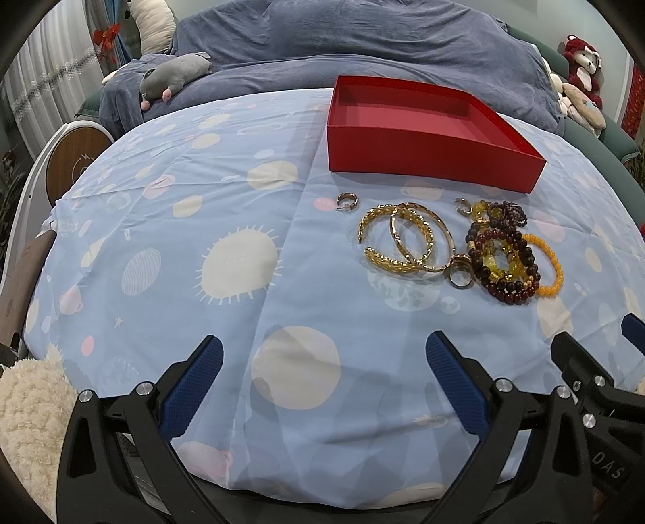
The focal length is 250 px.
What is the distance between the spot at (423,80) and the spot at (312,441), measured point to point?
A. 1.05 meters B. 0.48 meters
A
I'm trying to figure out if the spot at (394,178) or the spot at (423,80) is closer to the camera. Which?
A. the spot at (423,80) B. the spot at (394,178)
B
Checking: how far is the spot at (173,95) from the spot at (394,178)?
A. 8.48 meters B. 4.32 meters C. 2.20 meters D. 1.12 meters
D
Find the depth of the spot at (312,441).
A. 0.10 meters B. 0.15 meters
A
Is the spot at (302,368) nearer the camera than the spot at (173,95), or is it the reverse?
A. the spot at (173,95) B. the spot at (302,368)
B
For this image, determine the depth of the spot at (238,464).
A. 0.14 meters B. 0.21 meters C. 0.09 meters
C
How far do you reckon the spot at (238,464) is from the spot at (169,346)?
A. 0.09 meters B. 0.04 meters
A
